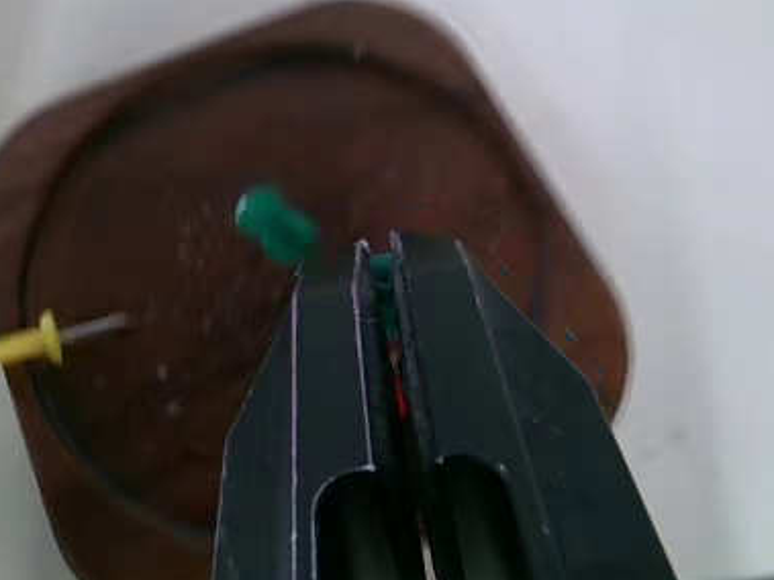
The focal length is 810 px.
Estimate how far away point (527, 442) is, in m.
0.063
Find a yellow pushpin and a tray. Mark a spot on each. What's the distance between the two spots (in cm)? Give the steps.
Yellow pushpin: at (31, 348), depth ≈ 12.2 cm
Tray: at (164, 162), depth ≈ 14.0 cm
Offset across the image ≈ 3.5 cm
Depth offset = 14.0 − 12.2 = 1.8 cm
Distance = √(offset across the image² + depth offset²) = √(3.5² + 1.8²) = 3.9 cm
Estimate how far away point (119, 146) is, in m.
0.140
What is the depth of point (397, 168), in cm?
14.0
